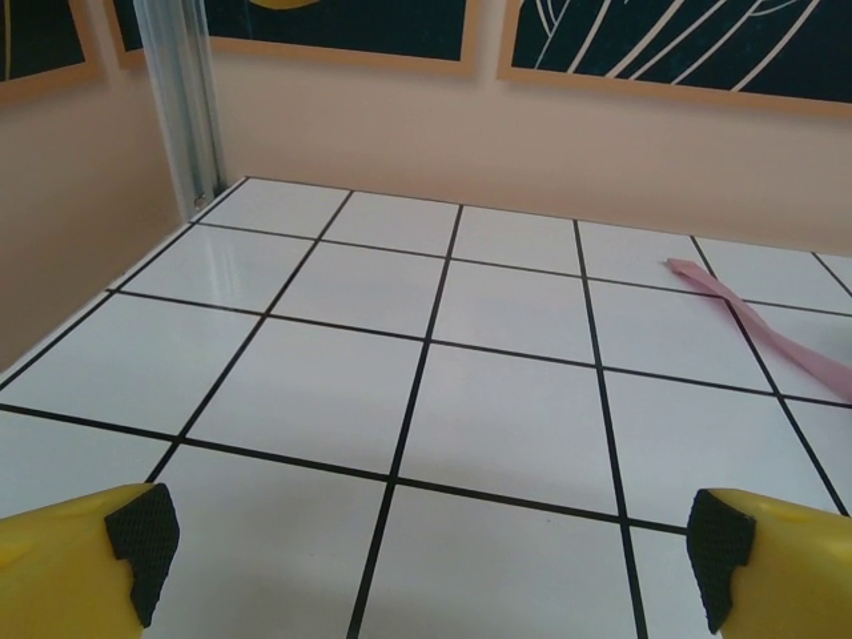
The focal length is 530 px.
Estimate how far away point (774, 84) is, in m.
0.403
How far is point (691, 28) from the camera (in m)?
0.392
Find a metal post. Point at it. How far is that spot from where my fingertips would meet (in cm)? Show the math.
Where the fingertips would meet: pixel (431, 514), depth ≈ 9.4 cm
Metal post: pixel (187, 93), depth ≈ 44.9 cm
Ahead = object depth - fingertip depth = 44.9 - 9.4 = 35.5 cm
Right of the fingertips ≈ -20.5 cm
Down from the fingertips ≈ -23.1 cm
Total distance = √(ahead² + right² + down²) = √(35.5² + (-20.5)² + (-23.1)²) = 47.1 cm
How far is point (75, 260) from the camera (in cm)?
35.7
